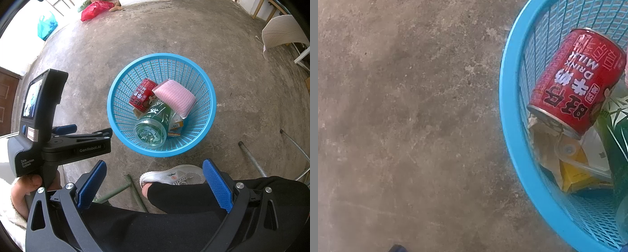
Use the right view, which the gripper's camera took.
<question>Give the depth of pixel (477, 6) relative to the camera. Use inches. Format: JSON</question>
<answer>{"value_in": 16.3}</answer>
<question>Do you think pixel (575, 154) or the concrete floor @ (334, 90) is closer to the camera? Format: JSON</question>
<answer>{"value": "pixel (575, 154)"}</answer>
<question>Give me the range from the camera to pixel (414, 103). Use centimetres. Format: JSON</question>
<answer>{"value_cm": 39.7}</answer>
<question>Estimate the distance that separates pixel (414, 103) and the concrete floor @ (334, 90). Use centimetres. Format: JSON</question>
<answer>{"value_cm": 15.0}</answer>
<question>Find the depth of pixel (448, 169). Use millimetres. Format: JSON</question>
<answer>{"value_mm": 378}</answer>
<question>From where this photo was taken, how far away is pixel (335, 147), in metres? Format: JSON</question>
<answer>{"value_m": 0.401}</answer>
